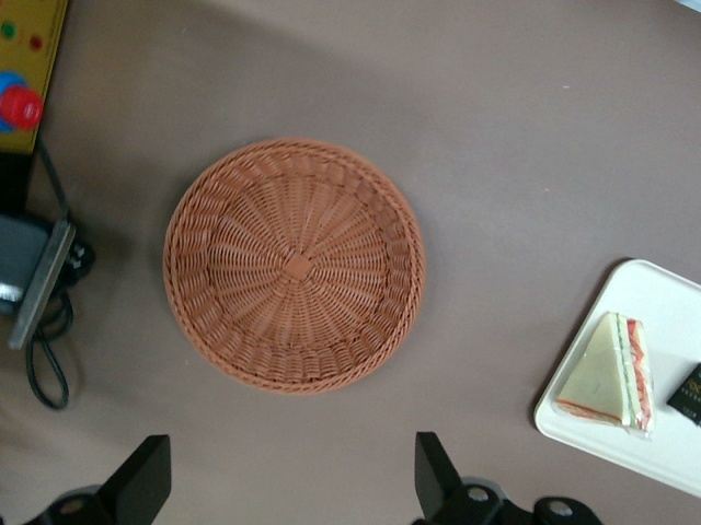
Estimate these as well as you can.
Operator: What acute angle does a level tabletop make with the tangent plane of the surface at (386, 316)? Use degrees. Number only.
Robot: 59
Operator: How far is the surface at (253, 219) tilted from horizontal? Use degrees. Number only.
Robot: 1
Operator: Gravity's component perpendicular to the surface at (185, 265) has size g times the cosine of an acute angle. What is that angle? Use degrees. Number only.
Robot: 60
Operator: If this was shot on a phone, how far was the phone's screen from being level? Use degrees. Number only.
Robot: 11
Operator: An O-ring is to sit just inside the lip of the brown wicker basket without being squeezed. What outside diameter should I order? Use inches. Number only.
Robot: 11
